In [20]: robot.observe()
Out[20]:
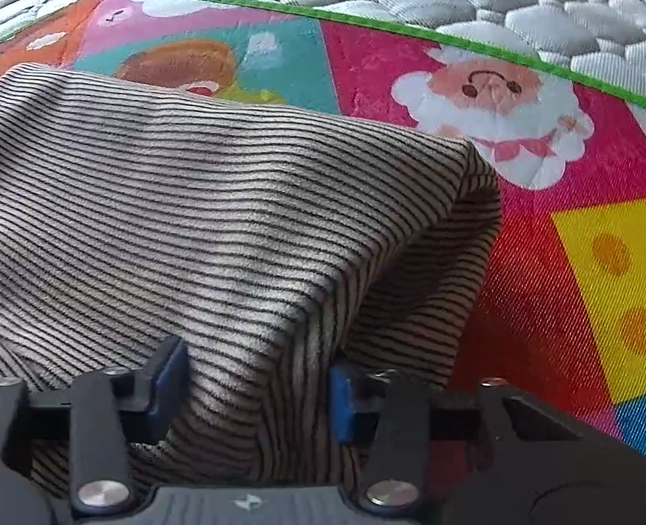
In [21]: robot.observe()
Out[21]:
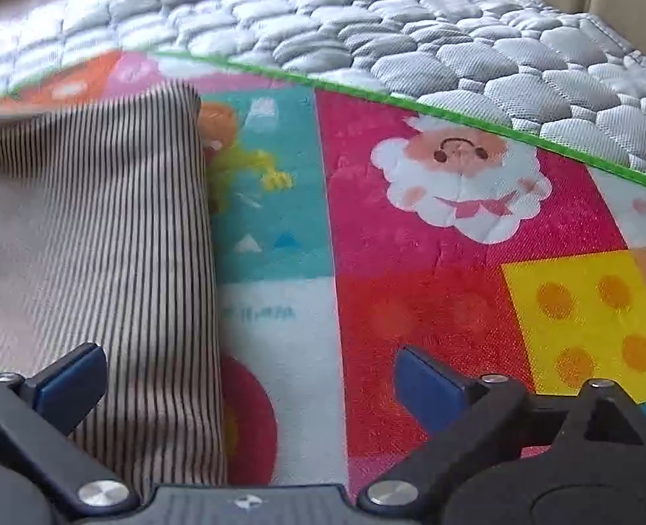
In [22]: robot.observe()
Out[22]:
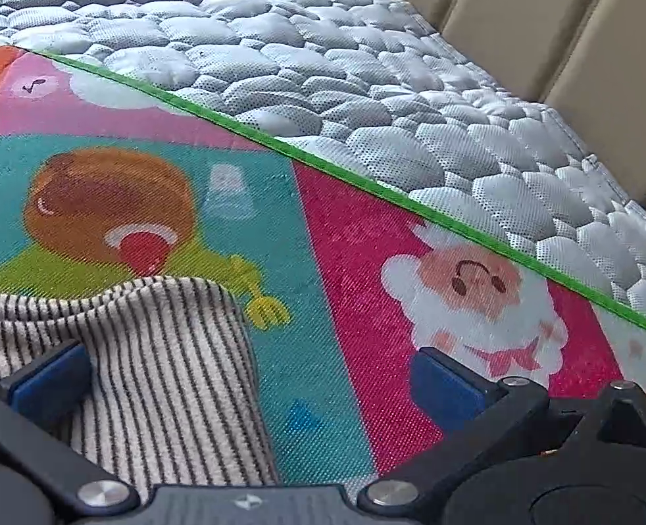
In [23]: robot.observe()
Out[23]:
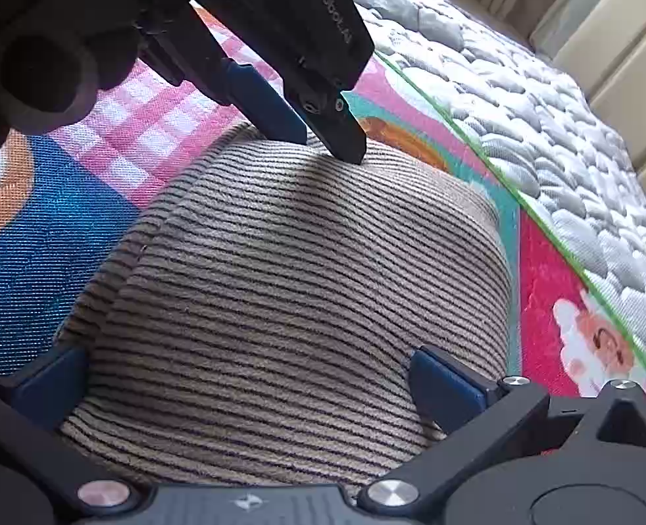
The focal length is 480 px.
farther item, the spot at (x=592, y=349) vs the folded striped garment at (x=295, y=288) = the spot at (x=592, y=349)
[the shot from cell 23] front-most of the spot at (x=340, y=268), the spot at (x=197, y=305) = the spot at (x=197, y=305)
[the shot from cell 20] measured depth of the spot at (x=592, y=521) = 5.0 centimetres
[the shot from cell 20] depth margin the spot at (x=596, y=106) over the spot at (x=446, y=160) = 12.6 centimetres
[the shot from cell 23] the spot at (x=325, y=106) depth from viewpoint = 16.6 centimetres
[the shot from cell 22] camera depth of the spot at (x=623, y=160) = 47.7 centimetres
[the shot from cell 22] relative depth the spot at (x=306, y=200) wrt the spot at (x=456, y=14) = -31.4 centimetres
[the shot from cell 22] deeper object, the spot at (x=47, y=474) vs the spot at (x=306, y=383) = the spot at (x=306, y=383)
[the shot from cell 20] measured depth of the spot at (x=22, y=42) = 34.8 centimetres
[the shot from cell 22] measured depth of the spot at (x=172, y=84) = 32.9 centimetres
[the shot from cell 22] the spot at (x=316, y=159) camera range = 30.6 centimetres
